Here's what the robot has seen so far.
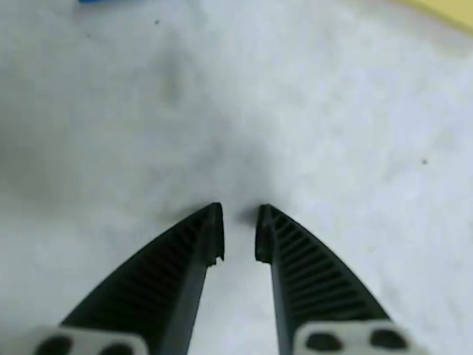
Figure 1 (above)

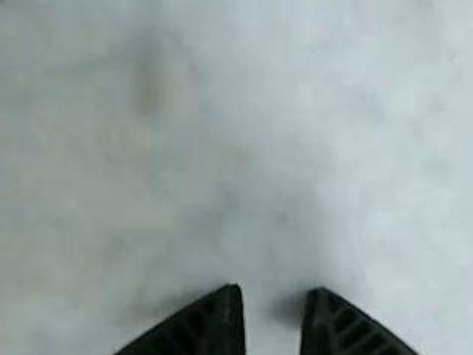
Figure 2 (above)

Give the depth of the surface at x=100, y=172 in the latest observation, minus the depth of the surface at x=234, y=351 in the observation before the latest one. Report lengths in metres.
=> -0.026m
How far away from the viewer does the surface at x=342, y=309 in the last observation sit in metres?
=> around 0.114m
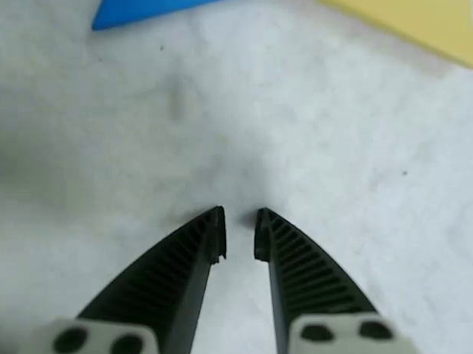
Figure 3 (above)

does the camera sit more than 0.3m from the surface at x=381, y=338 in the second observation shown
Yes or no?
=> no
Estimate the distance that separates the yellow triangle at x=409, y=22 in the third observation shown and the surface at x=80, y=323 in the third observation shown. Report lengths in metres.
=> around 0.110m
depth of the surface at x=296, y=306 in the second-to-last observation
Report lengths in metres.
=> around 0.121m
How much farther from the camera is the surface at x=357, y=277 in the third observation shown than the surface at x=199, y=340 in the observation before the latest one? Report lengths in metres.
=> 0.021m
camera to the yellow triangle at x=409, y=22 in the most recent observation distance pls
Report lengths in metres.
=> around 0.095m
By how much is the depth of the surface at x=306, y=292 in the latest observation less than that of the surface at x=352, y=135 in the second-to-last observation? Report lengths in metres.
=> 0.024m
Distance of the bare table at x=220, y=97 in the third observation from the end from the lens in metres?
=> around 0.109m
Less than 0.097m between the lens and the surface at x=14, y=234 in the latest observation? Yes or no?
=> no
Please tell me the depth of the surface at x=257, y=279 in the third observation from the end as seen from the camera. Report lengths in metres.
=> around 0.131m
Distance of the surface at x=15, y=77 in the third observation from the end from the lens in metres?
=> around 0.108m
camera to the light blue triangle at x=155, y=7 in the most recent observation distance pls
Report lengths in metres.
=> around 0.097m
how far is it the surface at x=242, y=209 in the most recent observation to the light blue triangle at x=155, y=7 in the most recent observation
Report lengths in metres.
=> around 0.067m
